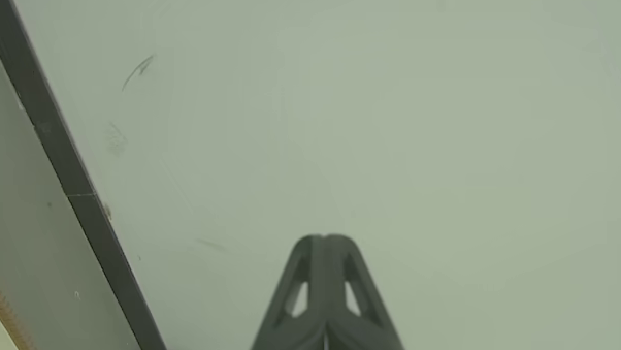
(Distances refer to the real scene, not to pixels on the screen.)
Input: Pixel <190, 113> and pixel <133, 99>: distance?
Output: approximately 7.1 cm
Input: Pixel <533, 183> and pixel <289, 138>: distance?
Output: approximately 29.1 cm
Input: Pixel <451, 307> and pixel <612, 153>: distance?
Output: approximately 29.1 cm
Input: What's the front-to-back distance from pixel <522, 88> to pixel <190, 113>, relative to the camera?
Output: approximately 8.6 cm
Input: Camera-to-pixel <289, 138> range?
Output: approximately 61.3 cm
